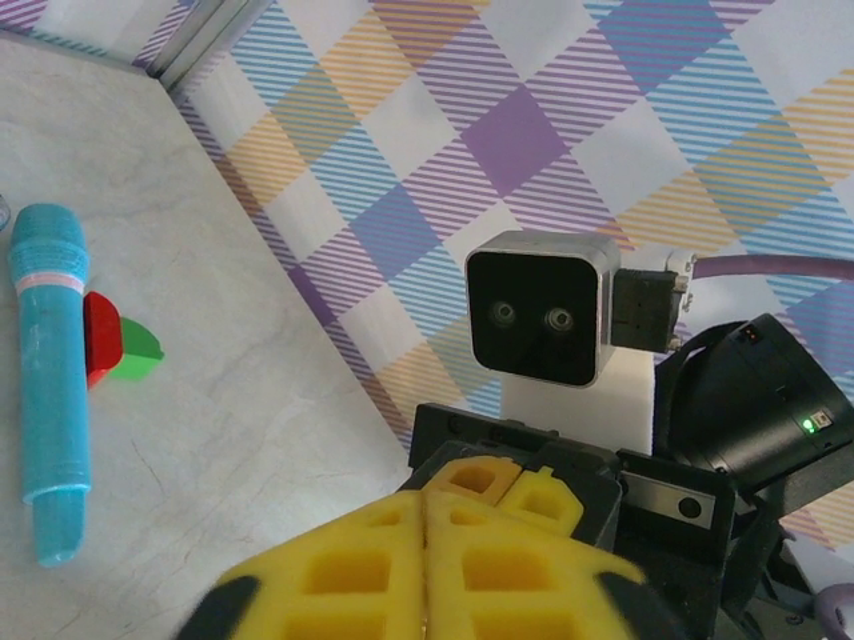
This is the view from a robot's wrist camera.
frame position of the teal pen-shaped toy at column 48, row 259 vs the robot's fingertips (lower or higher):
higher
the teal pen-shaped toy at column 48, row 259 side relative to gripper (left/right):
left
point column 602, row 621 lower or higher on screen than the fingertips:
lower
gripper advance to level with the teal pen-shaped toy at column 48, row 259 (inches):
9.9
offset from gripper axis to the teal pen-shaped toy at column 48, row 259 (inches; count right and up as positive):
[-9.5, -1.5]
